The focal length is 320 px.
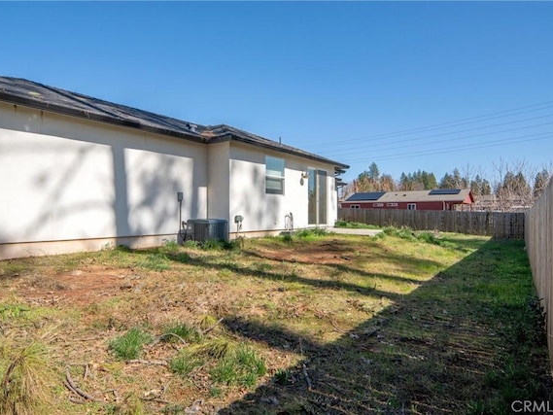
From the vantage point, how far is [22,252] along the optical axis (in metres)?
6.13

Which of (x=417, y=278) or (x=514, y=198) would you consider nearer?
(x=417, y=278)

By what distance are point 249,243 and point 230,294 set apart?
4425 mm

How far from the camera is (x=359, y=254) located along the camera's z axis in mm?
8132

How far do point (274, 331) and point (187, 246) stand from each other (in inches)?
204

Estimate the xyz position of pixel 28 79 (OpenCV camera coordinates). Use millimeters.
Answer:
(-6709, -3475, 8814)

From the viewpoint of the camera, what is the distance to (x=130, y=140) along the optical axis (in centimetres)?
789

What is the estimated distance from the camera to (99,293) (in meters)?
4.35

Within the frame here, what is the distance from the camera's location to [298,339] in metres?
3.30

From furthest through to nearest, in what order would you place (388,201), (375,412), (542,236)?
(388,201)
(542,236)
(375,412)

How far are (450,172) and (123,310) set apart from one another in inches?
3183

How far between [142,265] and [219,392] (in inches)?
165

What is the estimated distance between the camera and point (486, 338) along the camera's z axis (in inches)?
131

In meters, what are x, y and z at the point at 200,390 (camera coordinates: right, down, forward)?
(-0.55, 1.34, 2.36)

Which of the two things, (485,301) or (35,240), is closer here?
(485,301)

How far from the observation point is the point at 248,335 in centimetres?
336

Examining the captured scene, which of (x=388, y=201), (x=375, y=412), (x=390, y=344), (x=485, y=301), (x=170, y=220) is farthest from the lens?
(x=388, y=201)

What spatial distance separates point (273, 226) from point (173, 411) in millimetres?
8772

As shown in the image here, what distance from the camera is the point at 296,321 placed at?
3803mm

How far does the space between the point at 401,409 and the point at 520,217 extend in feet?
65.5

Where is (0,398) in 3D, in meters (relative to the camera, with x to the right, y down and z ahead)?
(-1.61, 1.12, 1.90)

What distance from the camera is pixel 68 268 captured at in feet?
18.0

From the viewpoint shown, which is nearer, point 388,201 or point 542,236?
point 542,236
